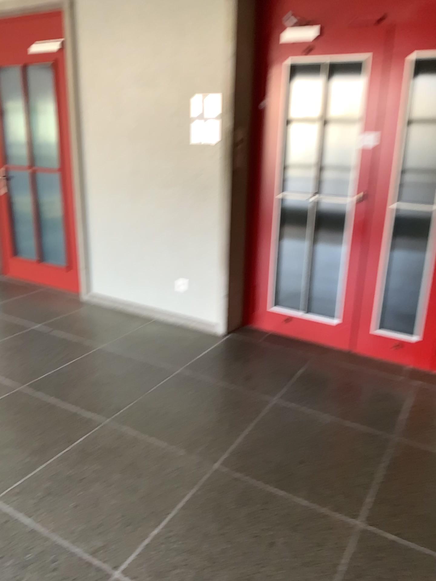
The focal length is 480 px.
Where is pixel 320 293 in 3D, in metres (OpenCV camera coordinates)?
(0.74, 0.03, 3.52)

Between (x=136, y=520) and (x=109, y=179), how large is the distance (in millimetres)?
2796

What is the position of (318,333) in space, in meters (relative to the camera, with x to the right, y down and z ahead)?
(0.74, 0.33, 3.60)

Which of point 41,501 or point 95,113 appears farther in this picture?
point 95,113

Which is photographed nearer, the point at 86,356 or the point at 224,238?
the point at 86,356

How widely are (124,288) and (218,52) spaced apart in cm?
201

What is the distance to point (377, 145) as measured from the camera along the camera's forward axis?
306 centimetres

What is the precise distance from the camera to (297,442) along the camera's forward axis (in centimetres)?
243

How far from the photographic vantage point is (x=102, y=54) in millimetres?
3689

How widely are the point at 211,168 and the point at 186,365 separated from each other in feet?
4.59

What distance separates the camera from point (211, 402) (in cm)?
278

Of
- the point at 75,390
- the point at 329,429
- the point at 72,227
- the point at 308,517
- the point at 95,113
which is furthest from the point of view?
the point at 72,227

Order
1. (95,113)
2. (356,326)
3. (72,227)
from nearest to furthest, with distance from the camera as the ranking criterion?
(356,326) → (95,113) → (72,227)

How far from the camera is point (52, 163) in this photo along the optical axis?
434 cm

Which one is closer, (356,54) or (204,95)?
(356,54)

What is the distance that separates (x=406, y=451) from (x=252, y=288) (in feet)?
5.74

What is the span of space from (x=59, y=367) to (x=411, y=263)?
2.36m

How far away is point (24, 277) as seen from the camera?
4.88m

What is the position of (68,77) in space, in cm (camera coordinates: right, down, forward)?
(-123, -173, 395)

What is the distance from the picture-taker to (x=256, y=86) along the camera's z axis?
3324 mm

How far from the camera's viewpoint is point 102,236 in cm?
417

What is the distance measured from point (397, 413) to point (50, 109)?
3.65 metres

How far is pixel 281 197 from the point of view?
3496 millimetres
